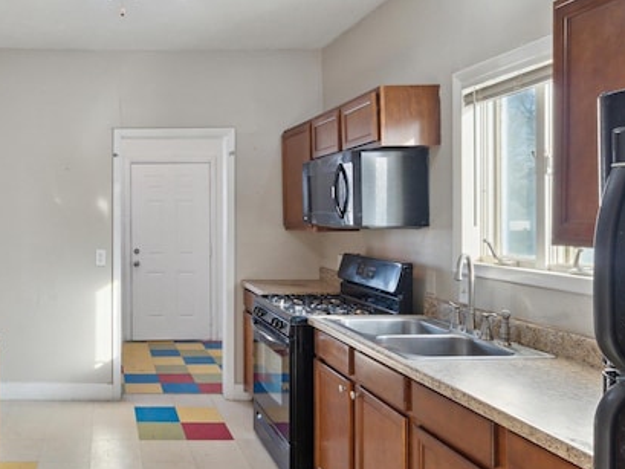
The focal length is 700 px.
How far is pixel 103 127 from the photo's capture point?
5.09 metres

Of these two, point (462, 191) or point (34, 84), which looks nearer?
point (462, 191)

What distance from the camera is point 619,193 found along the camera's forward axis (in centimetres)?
111

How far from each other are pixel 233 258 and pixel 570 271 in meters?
3.06

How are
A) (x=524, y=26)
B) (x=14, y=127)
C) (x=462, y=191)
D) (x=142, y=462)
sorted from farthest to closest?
1. (x=14, y=127)
2. (x=142, y=462)
3. (x=462, y=191)
4. (x=524, y=26)

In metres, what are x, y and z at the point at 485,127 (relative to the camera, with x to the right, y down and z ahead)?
(0.75, -0.47, 3.18)

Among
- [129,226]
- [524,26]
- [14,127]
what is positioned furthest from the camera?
[129,226]

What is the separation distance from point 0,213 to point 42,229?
0.32 metres

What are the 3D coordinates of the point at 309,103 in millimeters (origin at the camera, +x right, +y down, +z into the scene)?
(-28, -983, 5311)

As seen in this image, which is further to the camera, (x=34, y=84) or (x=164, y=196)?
(x=164, y=196)

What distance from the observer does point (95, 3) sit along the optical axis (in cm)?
403

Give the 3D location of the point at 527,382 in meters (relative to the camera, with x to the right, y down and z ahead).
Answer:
(0.61, 0.42, 2.05)

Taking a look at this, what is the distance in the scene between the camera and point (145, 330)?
7.68 m

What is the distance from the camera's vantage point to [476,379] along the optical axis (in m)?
2.08

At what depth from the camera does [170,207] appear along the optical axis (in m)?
7.73

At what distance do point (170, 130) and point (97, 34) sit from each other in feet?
2.82

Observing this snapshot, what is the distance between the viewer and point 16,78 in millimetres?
4986

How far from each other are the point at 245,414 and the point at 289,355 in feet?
5.00

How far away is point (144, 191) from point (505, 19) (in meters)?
5.47

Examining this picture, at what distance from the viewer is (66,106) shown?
505 centimetres

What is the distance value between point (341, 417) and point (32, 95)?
11.2ft

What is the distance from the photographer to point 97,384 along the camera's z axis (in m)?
5.07

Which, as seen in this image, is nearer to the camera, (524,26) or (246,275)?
(524,26)
